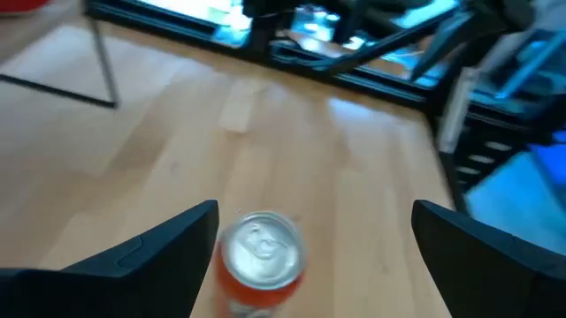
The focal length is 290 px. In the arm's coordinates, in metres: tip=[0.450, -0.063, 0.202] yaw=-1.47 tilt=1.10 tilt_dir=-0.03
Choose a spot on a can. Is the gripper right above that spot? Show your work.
Can: pixel (260, 261)
Spot straight below the gripper: (262, 291)
Error right in the image ≈ -0.003 m
Error up in the image ≈ 0.018 m
Image right, in the arm's axes = (cos(yaw), sin(yaw)) = (cos(-1.47), sin(-1.47)) = (0.101, -0.995)
Image up, in the arm's axes = (-sin(yaw), cos(yaw)) = (0.995, 0.101)
Move = error right * image right + error up * image up = -0.003 * (0.101, -0.995) + 0.018 * (0.995, 0.101) = (0.018, 0.005) m
Target = tip + move = (0.450, -0.063) + (0.018, 0.005) = (0.468, -0.058) m
Length of the move = sqrt(0.018^2 + 0.005^2) = 0.019 m
Lined up (within 0.02 m)? 0.019 < 0.02, so yes
